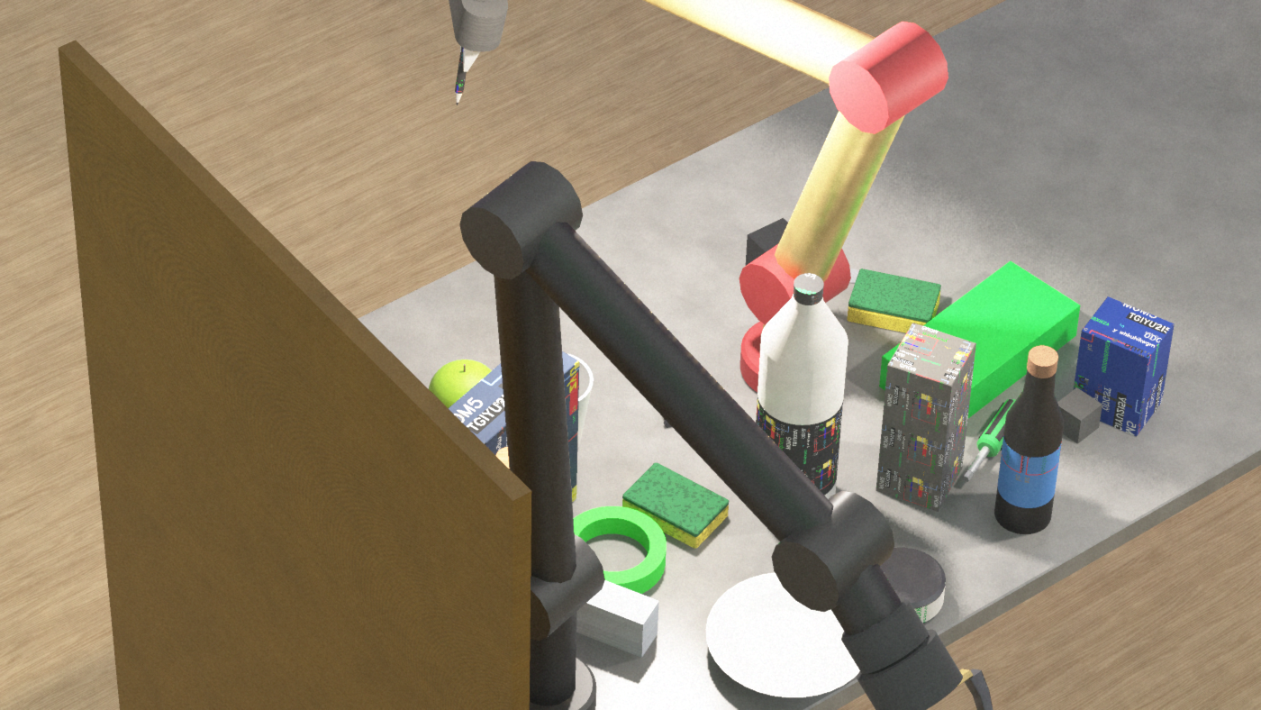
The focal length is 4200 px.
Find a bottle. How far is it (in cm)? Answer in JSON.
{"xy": [1030, 450], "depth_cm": 428.6}
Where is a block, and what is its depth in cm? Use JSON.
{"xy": [620, 619], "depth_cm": 421.6}
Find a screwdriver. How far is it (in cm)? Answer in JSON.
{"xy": [990, 439], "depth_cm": 443.6}
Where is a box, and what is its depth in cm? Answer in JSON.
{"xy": [925, 416], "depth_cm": 430.9}
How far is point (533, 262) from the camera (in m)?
3.737
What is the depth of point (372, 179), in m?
6.143
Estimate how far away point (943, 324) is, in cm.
452.8
